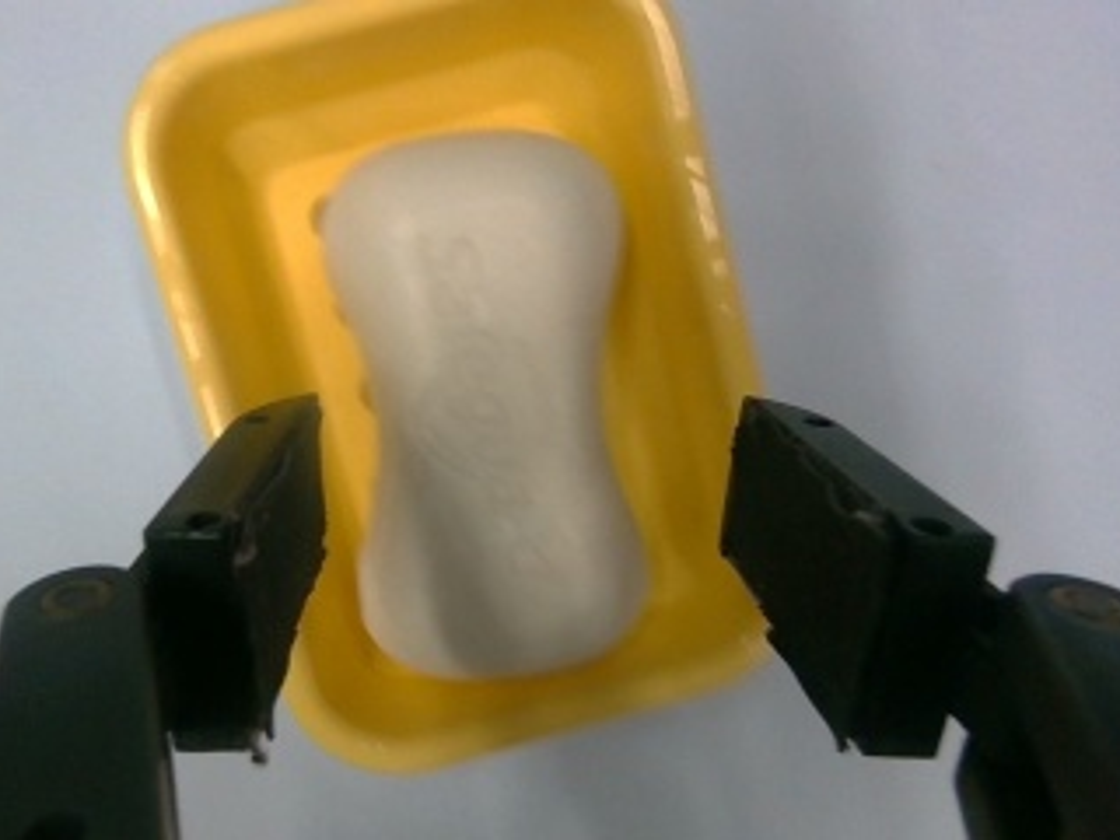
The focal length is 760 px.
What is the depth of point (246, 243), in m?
0.143
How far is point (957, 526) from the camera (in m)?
0.068
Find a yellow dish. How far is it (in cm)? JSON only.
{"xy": [323, 78], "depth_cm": 13.1}
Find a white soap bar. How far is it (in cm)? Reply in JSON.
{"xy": [474, 218], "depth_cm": 11.8}
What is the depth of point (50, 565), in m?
0.165
